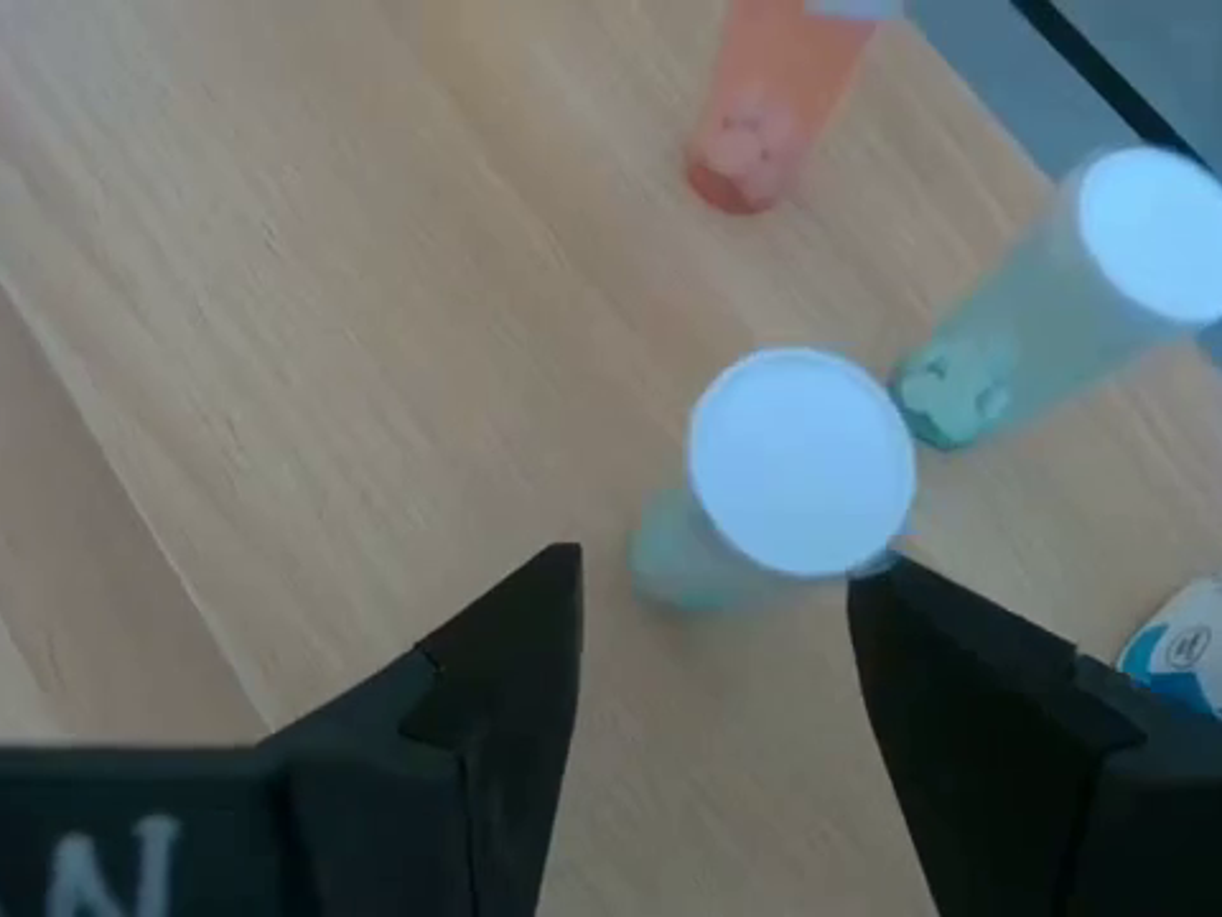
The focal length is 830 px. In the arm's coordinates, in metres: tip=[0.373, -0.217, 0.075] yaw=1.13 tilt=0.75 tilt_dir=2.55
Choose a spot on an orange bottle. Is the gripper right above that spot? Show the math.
Orange bottle: pixel (790, 49)
Where the gripper would land: (721, 594)
Gap right in the picture: about 0.011 m
Gap up in the picture: about 0.087 m
Picture right, in the arm's axes = (cos(yaw), sin(yaw)) = (cos(1.13), sin(1.13)) = (0.427, 0.904)
Picture up, in the arm's axes = (-sin(yaw), cos(yaw)) = (-0.904, 0.427)
Move = gap right * picture right + gap up * picture up = 0.011 * (0.427, 0.904) + 0.087 * (-0.904, 0.427) = (-0.074, 0.047) m
Goal = tip + move = (0.373, -0.217) + (-0.074, 0.047) = (0.299, -0.170) m
Length of the move = sqrt((-0.074)^2 + 0.047^2) = 0.088 m
Lined up (within 0.02 m)? 0.088 >= 0.02, so no
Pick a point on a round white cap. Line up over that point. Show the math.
Round white cap: pixel (1164, 230)
Where the gripper would land: (721, 594)
Gap right in the picture: about 0.054 m
Gap up in the picture: about 0.044 m
Picture right, in the arm's axes = (cos(yaw), sin(yaw)) = (cos(1.13), sin(1.13)) = (0.427, 0.904)
Picture up, in the arm's axes = (-sin(yaw), cos(yaw)) = (-0.904, 0.427)
Move = gap right * picture right + gap up * picture up = 0.054 * (0.427, 0.904) + 0.044 * (-0.904, 0.427) = (-0.017, 0.068) m
Goal = tip + move = (0.373, -0.217) + (-0.017, 0.068) = (0.356, -0.149) m
Length of the move = sqrt((-0.017)^2 + 0.068^2) = 0.070 m
Already lined up (within 0.02 m)? 0.070 >= 0.02, so no
